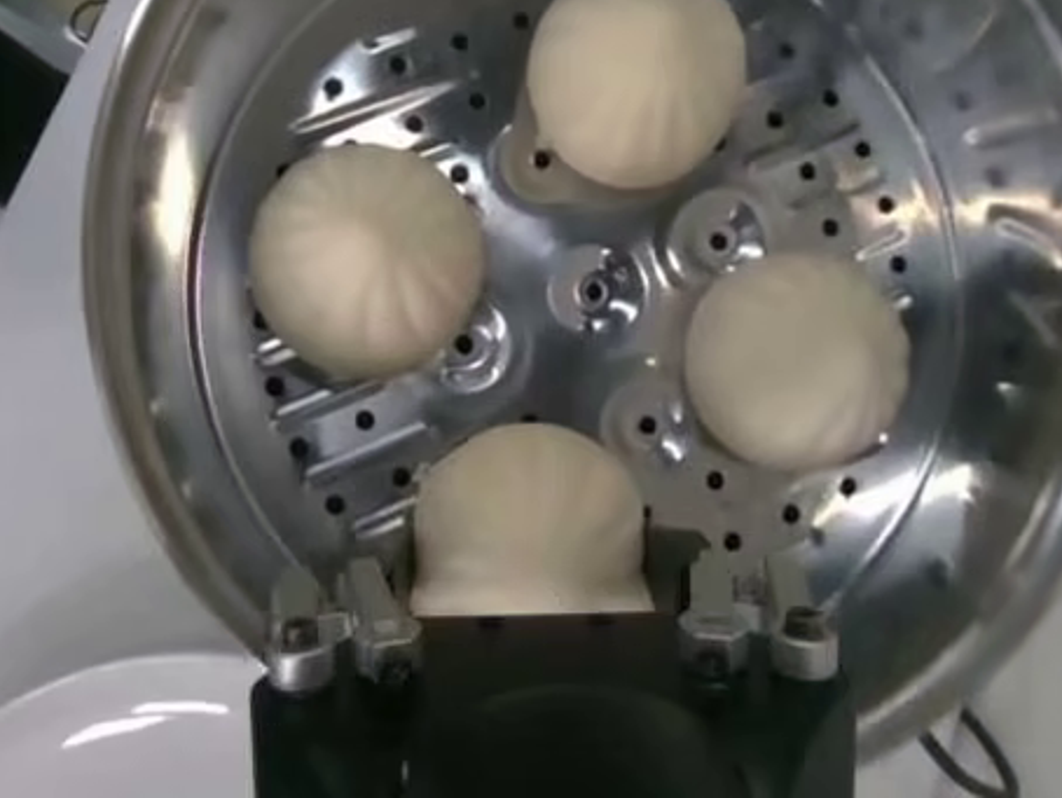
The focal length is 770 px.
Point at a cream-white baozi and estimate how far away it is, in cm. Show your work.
Position in the image: (368, 239)
Endpoints: (283, 177), (445, 340)
Span in the image = sqrt((445 - 283)^2 + (340 - 177)^2) = 230 px
Real span: about 6.8 cm
Depth = focal length * real span / span in the image = 770 * 6.8 / 230 = 22.8 cm
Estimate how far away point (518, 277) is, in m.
0.27
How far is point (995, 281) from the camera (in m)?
0.25
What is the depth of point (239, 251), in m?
0.27
